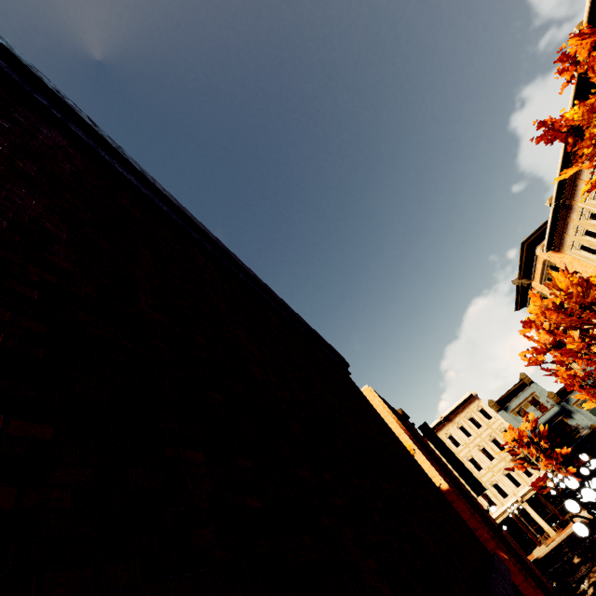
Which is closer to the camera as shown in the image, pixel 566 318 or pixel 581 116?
pixel 581 116

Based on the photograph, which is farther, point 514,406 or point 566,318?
point 514,406

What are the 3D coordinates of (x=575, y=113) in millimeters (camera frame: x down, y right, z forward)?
(-5665, 8519, 9133)

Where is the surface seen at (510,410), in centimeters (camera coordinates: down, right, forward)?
(1305, 2475, 3466)

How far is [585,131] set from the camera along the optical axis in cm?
928

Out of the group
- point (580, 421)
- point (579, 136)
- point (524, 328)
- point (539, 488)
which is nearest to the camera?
point (579, 136)

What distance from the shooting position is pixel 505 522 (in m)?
31.6

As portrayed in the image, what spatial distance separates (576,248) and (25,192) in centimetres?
2959

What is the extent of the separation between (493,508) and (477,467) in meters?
19.2

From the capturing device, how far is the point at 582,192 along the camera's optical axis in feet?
38.9

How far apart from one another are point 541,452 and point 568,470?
12.6 ft

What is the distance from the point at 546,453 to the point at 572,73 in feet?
120

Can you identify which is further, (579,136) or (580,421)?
(580,421)

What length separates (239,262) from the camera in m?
6.89

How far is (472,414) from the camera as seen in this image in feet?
120

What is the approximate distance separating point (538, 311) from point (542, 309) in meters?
0.55

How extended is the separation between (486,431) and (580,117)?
36093 millimetres

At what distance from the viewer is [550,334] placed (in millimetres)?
24062

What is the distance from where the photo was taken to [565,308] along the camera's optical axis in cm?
1631

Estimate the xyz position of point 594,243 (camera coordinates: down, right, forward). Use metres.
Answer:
(-3.68, 20.02, 20.11)

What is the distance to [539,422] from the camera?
3291cm

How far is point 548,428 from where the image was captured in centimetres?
3231

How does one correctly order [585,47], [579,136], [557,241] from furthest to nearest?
[557,241]
[579,136]
[585,47]
